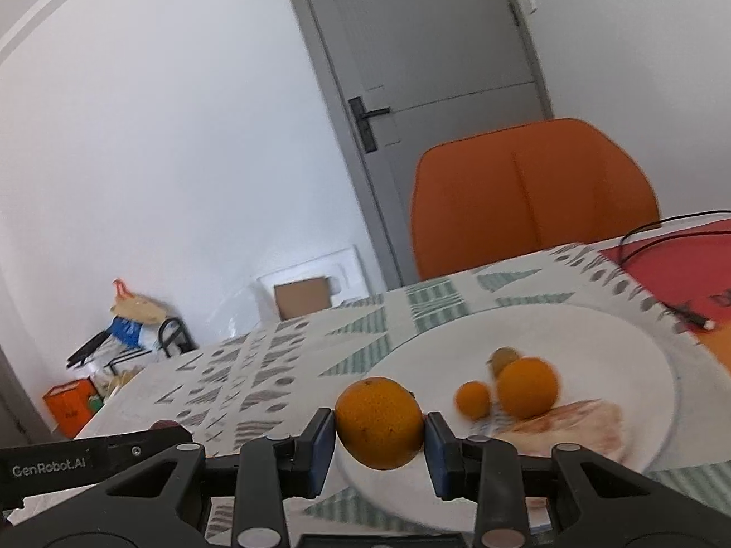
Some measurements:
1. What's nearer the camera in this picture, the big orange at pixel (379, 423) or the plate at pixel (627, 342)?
The big orange
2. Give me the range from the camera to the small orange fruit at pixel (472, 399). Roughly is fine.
~26 cm
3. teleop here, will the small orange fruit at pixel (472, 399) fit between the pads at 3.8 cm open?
Yes
